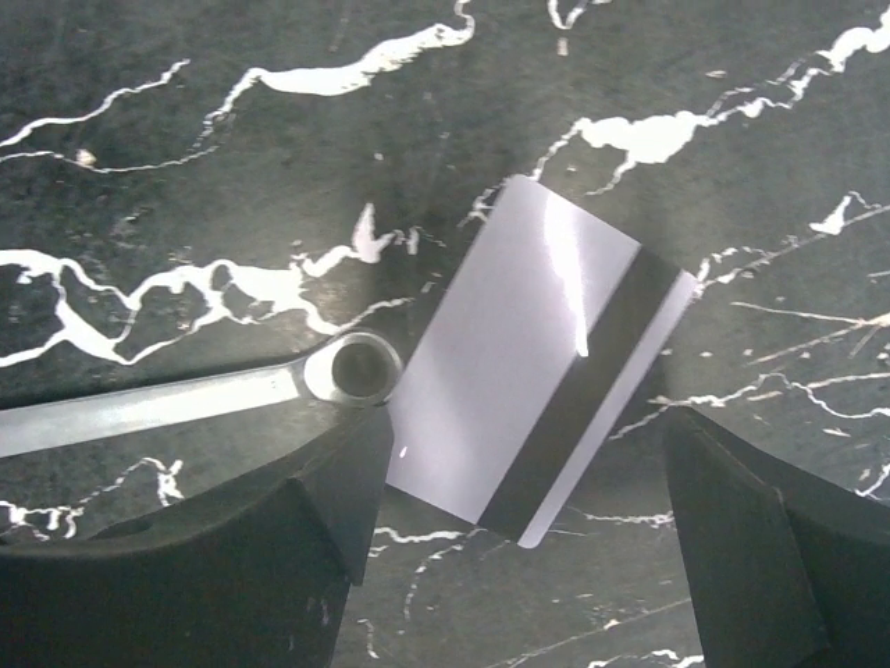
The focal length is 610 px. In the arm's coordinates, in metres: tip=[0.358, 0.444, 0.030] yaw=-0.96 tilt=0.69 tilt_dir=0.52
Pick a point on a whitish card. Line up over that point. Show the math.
Whitish card: pixel (534, 390)
Going straight down, the gripper lands at: (522, 409)
Offset right in the image ≈ 0.003 m
Offset up in the image ≈ 0.005 m
Image right, in the arm's axes = (cos(yaw), sin(yaw)) = (cos(-0.96), sin(-0.96)) = (0.574, -0.819)
Image up, in the arm's axes = (-sin(yaw), cos(yaw)) = (0.819, 0.574)
Move = offset right · image right + offset up · image up = 0.003 · (0.574, -0.819) + 0.005 · (0.819, 0.574) = (0.006, 0.000) m
Target = tip + move = (0.358, 0.444) + (0.006, 0.000) = (0.364, 0.444) m
Length of the move = √(0.006² + 0.000²) = 0.006 m
Lined up before moving (within 0.02 m)? 0.006 < 0.02, so yes
